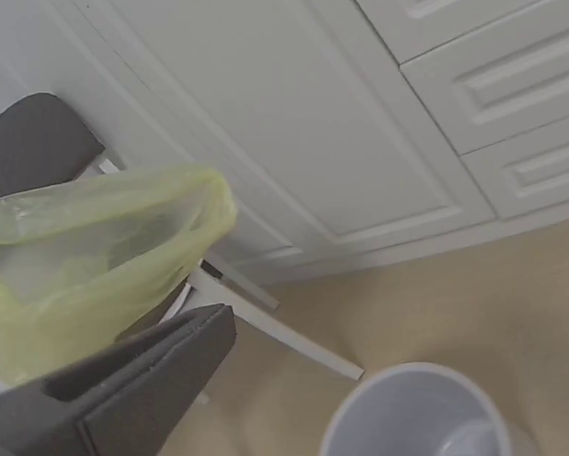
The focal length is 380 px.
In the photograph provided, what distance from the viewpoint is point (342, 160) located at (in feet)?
2.03

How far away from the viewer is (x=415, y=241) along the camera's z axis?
76.0 centimetres

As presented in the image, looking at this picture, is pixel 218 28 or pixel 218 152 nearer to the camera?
pixel 218 28

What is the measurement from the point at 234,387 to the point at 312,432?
30.3cm

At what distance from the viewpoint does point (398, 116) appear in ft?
1.65

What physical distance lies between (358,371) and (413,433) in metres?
0.23

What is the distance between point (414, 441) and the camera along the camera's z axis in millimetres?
527

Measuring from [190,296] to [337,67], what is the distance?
388mm

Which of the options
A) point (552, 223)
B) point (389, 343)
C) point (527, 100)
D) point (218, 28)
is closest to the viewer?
point (527, 100)

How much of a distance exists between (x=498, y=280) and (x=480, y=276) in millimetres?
41

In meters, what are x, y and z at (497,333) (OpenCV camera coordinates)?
(0.352, 0.201, 0.594)

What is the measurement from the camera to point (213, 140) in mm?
685

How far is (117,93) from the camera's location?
67.3 centimetres

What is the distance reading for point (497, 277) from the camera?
646 mm

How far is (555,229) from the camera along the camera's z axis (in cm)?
59.4

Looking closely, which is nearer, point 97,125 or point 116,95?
point 116,95

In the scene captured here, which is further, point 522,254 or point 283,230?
point 283,230

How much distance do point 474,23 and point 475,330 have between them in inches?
20.66

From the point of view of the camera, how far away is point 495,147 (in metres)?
0.49

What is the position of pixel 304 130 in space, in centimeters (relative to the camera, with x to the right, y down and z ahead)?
(2.9, -15.2, 58.9)

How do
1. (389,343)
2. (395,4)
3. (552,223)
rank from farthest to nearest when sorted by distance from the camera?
1. (389,343)
2. (552,223)
3. (395,4)

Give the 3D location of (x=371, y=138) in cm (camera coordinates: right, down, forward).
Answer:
(13.1, -13.4, 55.9)

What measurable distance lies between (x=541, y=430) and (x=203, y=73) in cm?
73.8
